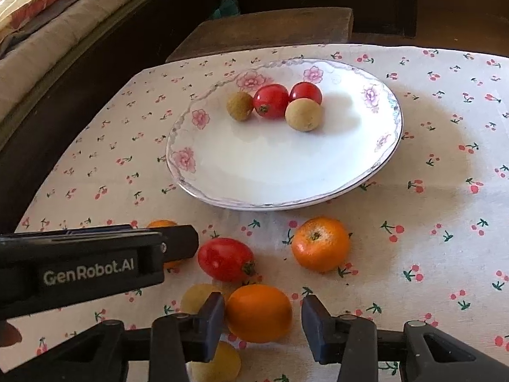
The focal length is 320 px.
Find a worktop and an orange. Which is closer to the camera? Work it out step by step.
Worktop: pixel (471, 153), depth ≈ 21.0 cm
Orange: pixel (259, 313), depth ≈ 13.2 cm
Comparison: 13.2 < 21.0
Closer to the camera: orange
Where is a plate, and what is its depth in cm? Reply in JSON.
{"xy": [383, 158], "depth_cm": 18.5}
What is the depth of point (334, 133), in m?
0.247
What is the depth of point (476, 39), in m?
0.724
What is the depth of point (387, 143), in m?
0.200
